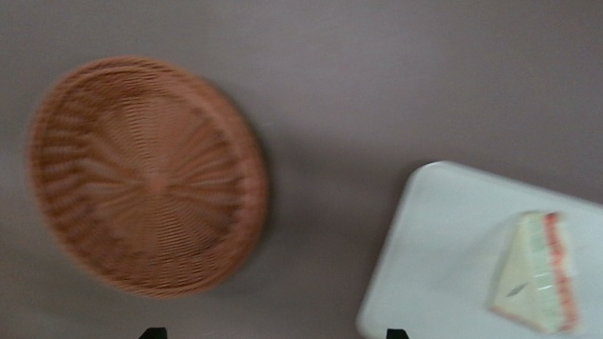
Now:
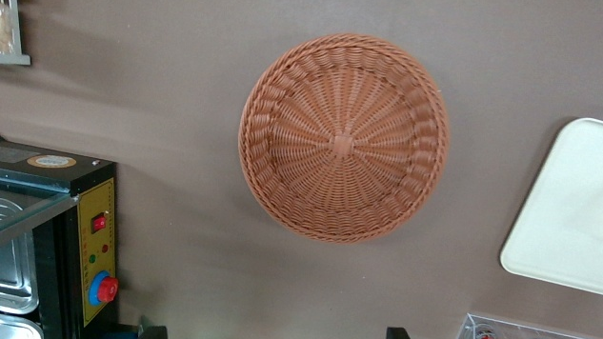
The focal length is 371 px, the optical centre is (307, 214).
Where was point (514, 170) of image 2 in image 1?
[365, 220]
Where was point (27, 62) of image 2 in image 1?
out of view
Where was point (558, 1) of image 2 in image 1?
[391, 26]
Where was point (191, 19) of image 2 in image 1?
out of view
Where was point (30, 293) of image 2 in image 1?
out of view
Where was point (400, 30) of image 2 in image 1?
[213, 54]
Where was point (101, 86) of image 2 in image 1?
out of view
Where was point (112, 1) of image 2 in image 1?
out of view
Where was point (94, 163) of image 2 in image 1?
out of view
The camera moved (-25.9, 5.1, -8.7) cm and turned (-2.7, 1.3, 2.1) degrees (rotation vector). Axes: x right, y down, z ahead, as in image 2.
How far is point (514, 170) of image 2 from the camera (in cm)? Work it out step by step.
In image 1: (365, 220)
Lens distortion: small
With the camera's turn undone = (365, 220) rotated by (2.7, -1.3, -2.1) degrees = (356, 201)
Parallax in x = 356 - 514 = -158 px
Pixels from centre = 356 - 307 = 49 px
Depth = (focal length * move right - pixels from centre * move ahead) / parallax = (371 * (-25.9) - 49 * (-8.7)) / (-158) = (-9608.9 - (-426.3)) / (-158) = -9182.6 / (-158) = 58.1 cm
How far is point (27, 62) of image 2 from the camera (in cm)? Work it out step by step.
In image 1: out of view, so can't triangulate
Depth ≈ 54.8 cm
